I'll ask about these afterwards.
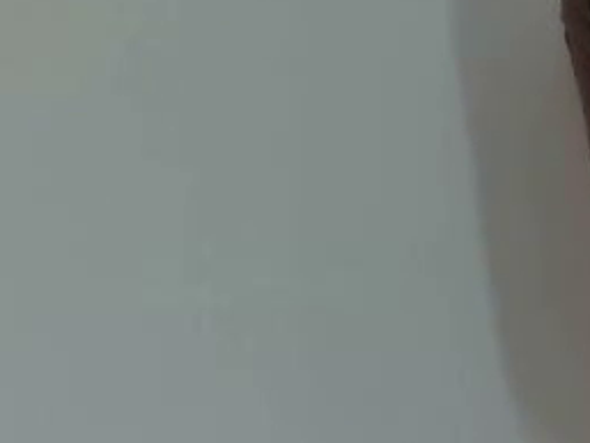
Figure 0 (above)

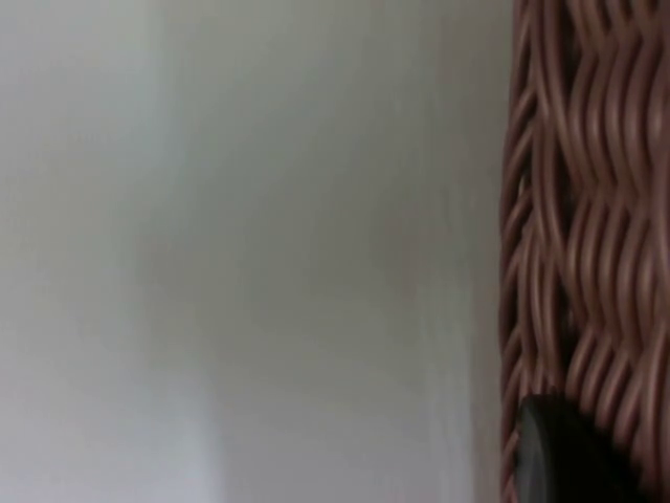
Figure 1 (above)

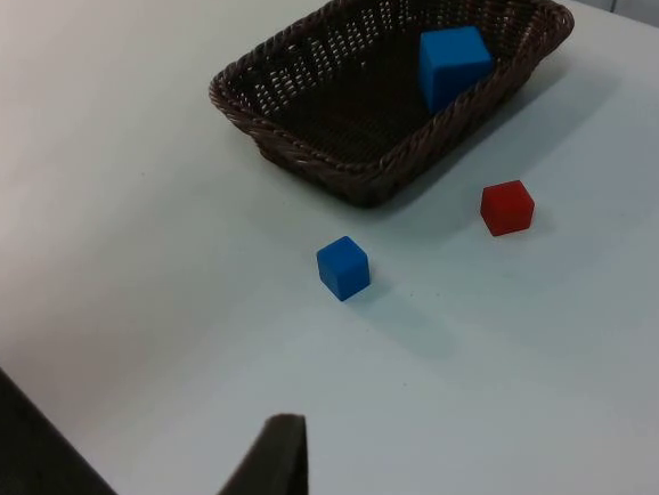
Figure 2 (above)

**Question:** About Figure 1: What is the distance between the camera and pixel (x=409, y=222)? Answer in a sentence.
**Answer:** The camera is 17.0 centimeters from pixel (x=409, y=222).

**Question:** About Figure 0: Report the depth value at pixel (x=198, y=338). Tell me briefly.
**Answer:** 50.2 centimeters or so.

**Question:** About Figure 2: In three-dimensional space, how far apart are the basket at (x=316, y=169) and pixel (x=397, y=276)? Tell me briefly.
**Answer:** Somewhere around 10.0 centimeters.

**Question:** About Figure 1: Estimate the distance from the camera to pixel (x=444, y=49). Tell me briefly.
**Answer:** Roughly 17.1 centimeters.

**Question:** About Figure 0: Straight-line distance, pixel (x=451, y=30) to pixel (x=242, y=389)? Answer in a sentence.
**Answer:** I get 22.1 centimeters.

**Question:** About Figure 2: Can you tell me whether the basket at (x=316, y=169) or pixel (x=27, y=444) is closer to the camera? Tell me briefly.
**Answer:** Pixel (x=27, y=444), by the look of it.

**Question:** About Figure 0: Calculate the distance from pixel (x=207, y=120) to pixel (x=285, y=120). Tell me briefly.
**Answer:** 3.2 centimeters or so.

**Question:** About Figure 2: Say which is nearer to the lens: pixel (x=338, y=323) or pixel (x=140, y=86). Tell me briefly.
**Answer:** Pixel (x=338, y=323).

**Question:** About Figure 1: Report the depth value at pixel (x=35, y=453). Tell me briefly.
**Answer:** Maybe 13.5 centimeters.

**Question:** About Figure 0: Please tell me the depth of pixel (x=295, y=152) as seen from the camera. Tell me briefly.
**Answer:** 57.3 centimeters.

